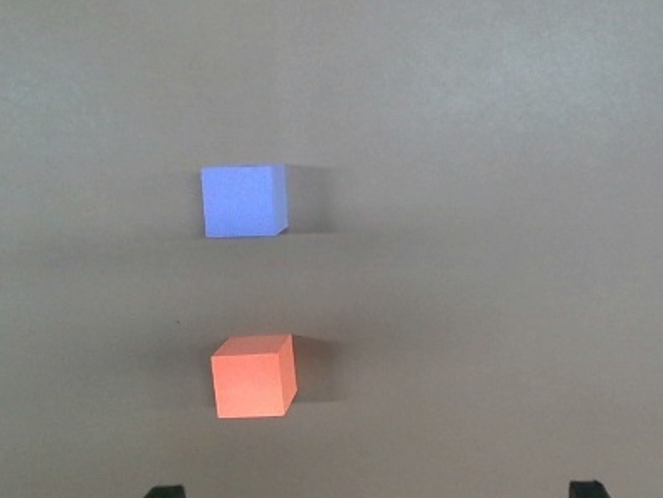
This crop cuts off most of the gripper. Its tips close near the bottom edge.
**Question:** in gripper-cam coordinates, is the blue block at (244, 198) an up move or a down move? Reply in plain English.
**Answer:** In the gripper's camera frame, the direction toward the blue block at (244, 198) is up.

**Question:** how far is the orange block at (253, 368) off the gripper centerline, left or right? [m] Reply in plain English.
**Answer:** Compared with the fingertips, the orange block at (253, 368) sits off to the side by 0.137 m to the left.

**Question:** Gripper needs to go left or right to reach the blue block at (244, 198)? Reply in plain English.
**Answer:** Relative to the end effector, the blue block at (244, 198) falls on the left.

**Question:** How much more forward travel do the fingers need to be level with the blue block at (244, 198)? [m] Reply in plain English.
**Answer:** Counting only the direction the gripper points, the blue block at (244, 198) is ahead of the jaw tips by 0.401 m.

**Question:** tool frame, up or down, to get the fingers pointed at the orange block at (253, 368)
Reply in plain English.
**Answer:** For pointing at the orange block at (253, 368), the required vertical shift in the gripper's frame is down.

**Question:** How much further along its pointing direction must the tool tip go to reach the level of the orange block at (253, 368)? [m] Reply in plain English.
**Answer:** Ignoring sideways offset, the orange block at (253, 368) is ahead of the fingertips along the gripper's pointing direction by 0.411 m.

